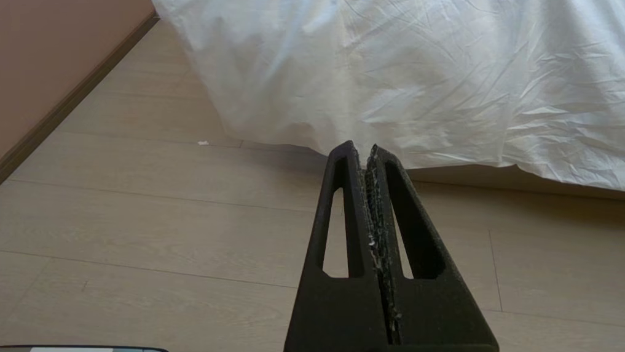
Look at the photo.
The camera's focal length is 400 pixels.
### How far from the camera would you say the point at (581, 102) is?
Close to 60.2 centimeters.

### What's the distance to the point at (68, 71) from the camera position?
I'd estimate 124.0 centimeters.

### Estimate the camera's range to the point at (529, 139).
I'd estimate 67.7 centimeters.

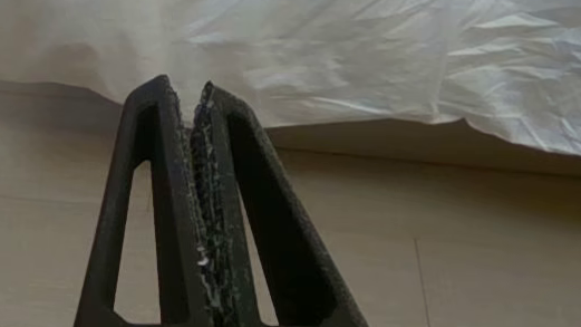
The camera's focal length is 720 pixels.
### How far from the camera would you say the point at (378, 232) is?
Close to 95.3 centimeters.

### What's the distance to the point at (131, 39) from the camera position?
I'd estimate 70.2 centimeters.

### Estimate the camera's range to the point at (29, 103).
I'd estimate 101.5 centimeters.

